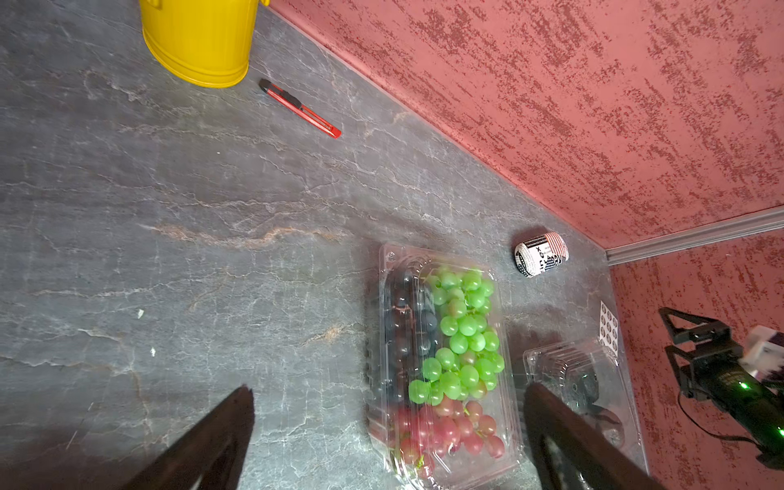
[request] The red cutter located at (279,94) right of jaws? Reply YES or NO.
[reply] NO
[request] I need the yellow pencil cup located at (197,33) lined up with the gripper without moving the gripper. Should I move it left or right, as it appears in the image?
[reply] right
